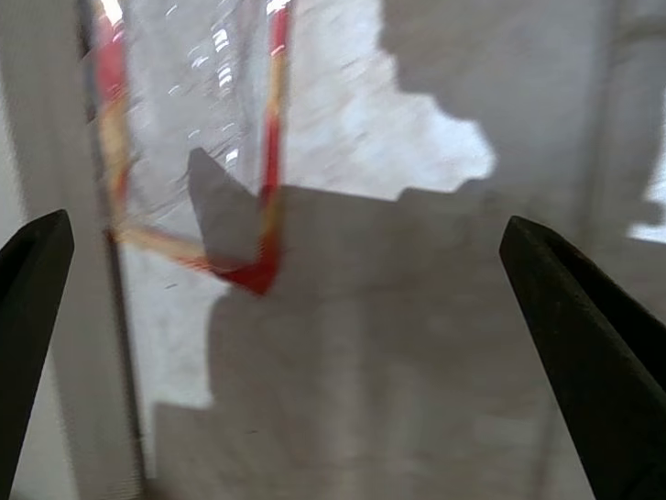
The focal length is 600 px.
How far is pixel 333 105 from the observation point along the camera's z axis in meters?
0.16

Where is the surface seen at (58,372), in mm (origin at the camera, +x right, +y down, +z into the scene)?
(-90, 40, 184)

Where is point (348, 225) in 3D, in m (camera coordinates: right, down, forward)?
(0.003, -0.007, 0.167)

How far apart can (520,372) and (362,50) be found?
0.297ft

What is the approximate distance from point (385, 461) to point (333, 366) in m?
0.03

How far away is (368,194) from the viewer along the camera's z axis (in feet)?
0.53

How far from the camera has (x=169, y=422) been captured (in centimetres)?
21.4

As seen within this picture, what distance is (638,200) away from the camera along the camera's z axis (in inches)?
5.50

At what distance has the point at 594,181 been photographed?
14.2 cm

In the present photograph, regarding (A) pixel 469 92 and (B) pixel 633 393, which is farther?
(A) pixel 469 92

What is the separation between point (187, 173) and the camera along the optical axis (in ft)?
0.59

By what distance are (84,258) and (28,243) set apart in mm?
86

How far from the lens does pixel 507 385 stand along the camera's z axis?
16.3 centimetres

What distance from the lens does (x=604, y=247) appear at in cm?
14.5

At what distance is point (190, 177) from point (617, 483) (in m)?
0.13

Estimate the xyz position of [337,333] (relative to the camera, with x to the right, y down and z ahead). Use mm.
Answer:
(0, 25, 178)

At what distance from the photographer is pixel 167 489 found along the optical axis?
22.5 cm

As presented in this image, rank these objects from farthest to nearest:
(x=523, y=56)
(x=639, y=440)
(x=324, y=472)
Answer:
1. (x=324, y=472)
2. (x=523, y=56)
3. (x=639, y=440)

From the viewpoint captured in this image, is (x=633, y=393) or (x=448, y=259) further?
(x=448, y=259)

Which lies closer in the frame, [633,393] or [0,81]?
[633,393]

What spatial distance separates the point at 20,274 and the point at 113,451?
136mm

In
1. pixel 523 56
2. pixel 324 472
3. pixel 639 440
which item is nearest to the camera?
pixel 639 440

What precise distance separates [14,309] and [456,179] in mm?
106
